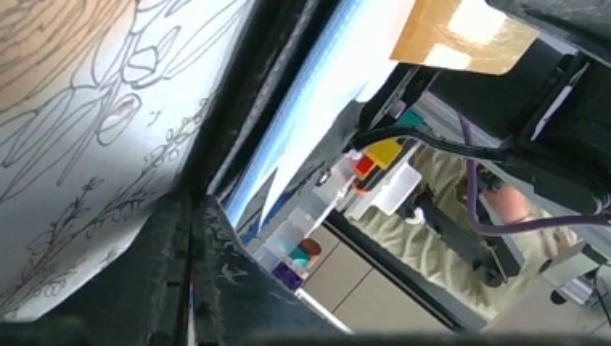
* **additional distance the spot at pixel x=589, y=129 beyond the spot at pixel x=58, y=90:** 31.9 cm
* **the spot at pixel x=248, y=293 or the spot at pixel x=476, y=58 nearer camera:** the spot at pixel x=248, y=293
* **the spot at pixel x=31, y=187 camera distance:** 8.2 cm
